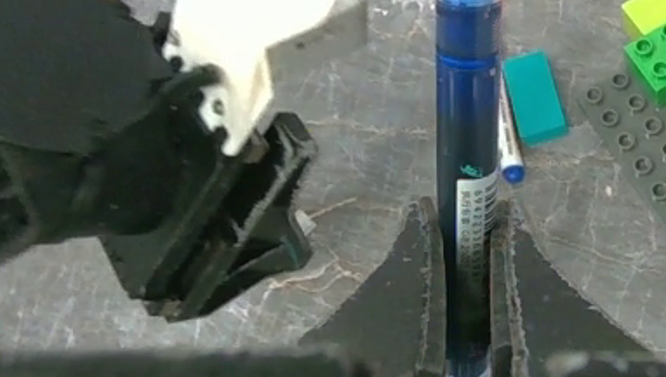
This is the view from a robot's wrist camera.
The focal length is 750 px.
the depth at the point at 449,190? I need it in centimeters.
11.7 cm
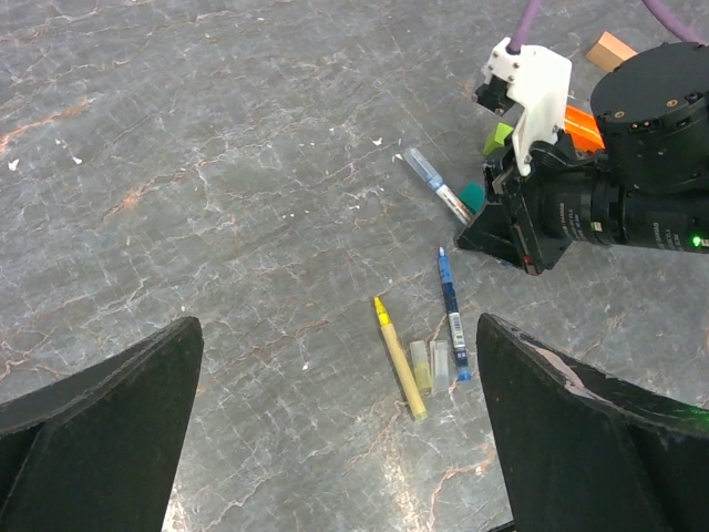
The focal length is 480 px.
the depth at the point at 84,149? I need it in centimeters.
39.7 cm
